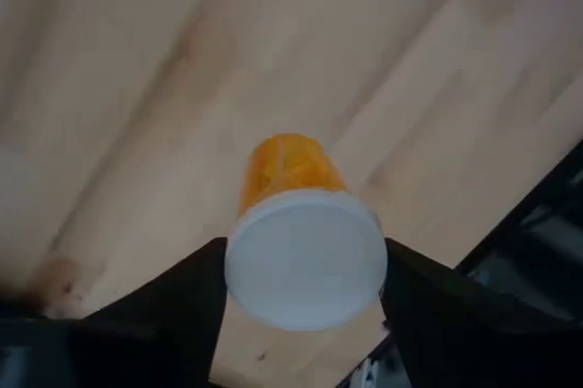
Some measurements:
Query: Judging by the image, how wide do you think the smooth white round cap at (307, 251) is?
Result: 1.7 inches
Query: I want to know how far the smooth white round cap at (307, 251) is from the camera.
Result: 3.5 inches
